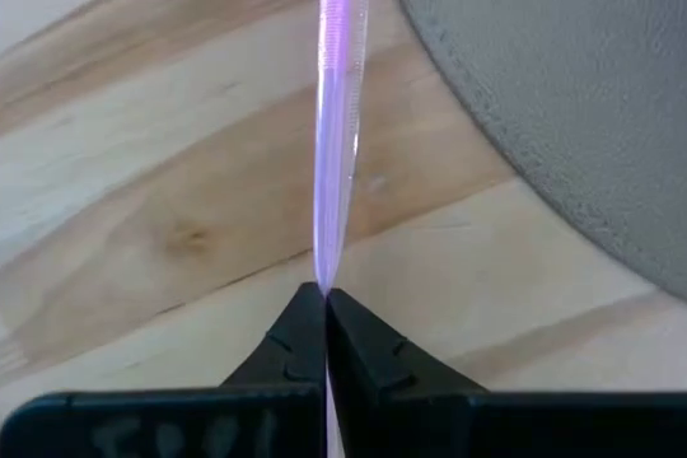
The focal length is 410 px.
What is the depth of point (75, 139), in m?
0.115
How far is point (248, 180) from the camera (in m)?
0.114
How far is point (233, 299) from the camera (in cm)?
12.5
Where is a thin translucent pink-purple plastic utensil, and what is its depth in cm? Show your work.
Pixel: (336, 140)
Endpoints: (317, 145), (356, 148)
Size in the image = sqrt((356 - 317)^2 + (148 - 145)^2) = 39 px
Real size ≈ 1.0 cm
Distance from the camera = focal length * real size / size in the image = 410 * 1.0 / 39 = 10.5 cm
